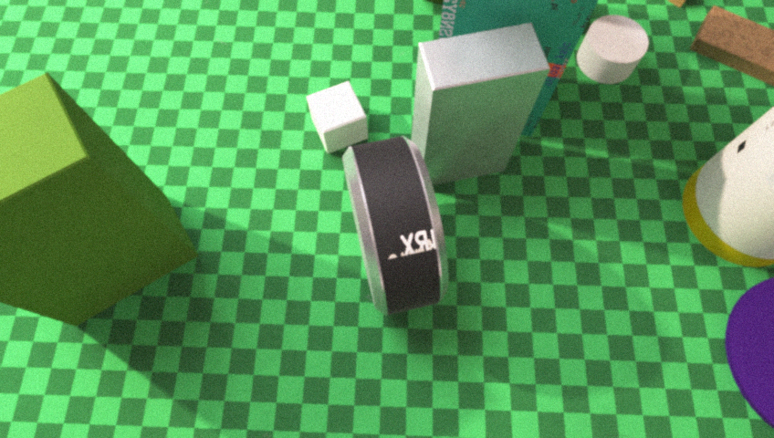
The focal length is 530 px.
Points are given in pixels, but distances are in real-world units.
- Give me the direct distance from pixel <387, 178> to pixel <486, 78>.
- 6.1cm
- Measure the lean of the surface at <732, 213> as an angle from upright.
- 0 deg
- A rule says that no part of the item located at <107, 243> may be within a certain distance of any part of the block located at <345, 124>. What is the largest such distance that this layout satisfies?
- 9.5cm
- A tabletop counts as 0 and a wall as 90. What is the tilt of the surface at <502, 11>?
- 90 deg
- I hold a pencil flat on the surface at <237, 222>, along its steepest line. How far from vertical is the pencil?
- 90 deg
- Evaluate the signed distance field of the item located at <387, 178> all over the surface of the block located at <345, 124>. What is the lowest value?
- 3.1cm
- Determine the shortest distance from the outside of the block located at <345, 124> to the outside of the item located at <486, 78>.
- 2.8cm
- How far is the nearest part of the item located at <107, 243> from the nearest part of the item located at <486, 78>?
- 13.5cm
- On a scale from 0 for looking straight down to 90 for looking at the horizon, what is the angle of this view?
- 21 deg
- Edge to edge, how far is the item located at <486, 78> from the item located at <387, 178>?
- 0.8cm
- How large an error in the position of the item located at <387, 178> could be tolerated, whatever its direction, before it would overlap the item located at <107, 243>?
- 9.1cm
